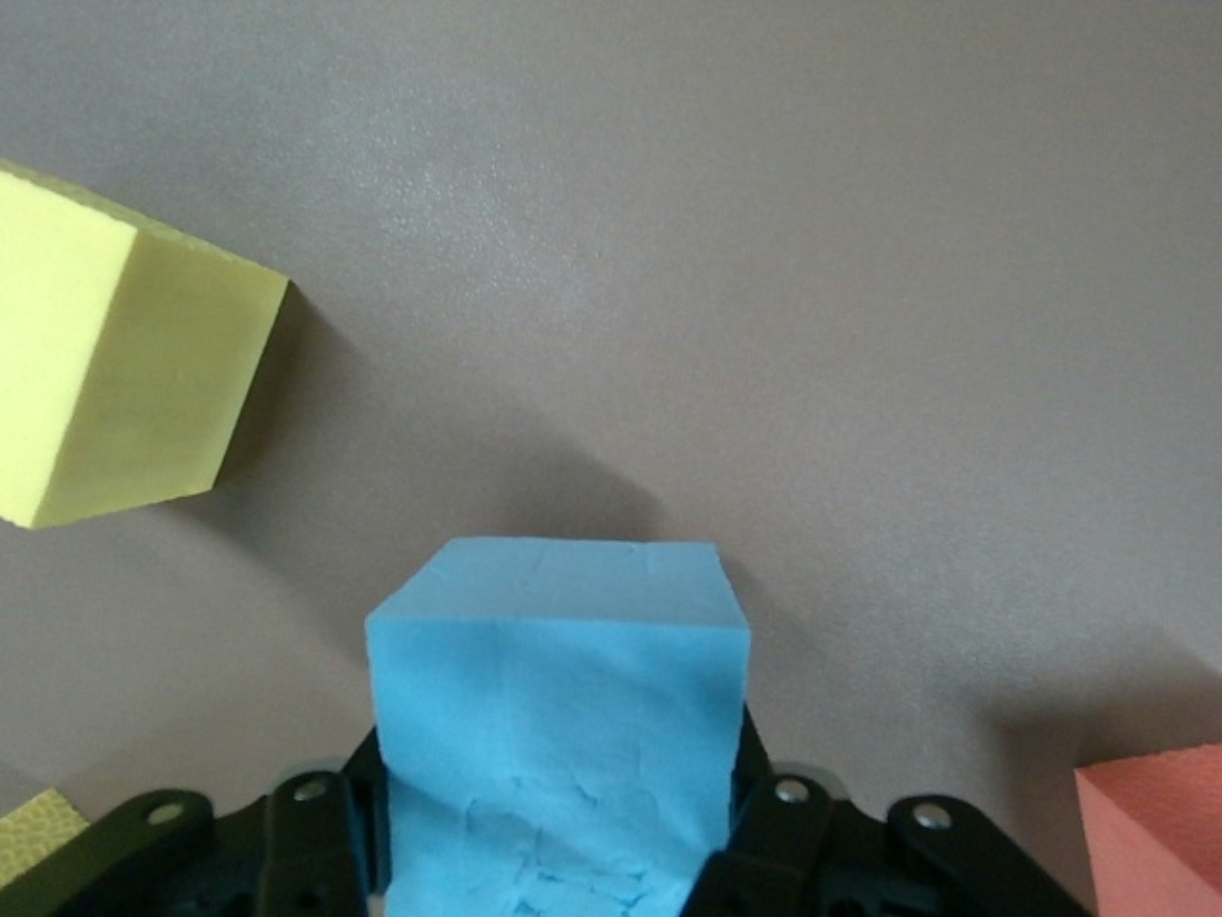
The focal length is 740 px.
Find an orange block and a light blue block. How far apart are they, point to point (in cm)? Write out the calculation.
Orange block: pixel (1152, 810), depth: about 17.9 cm
Light blue block: pixel (562, 679), depth: about 11.6 cm
Gap in the image plane: about 14.8 cm
Depth gap = 17.9 - 11.6 = 6.3 cm
Straight-line distance = sqrt(gap in the image plane^2 + depth gap^2) = sqrt(14.8^2 + 6.3^2) = 16.1 cm
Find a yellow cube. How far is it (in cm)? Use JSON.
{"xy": [134, 323], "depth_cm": 14.5}
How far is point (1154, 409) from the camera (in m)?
0.19
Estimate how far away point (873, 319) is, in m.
0.19
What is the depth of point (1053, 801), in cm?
20.2
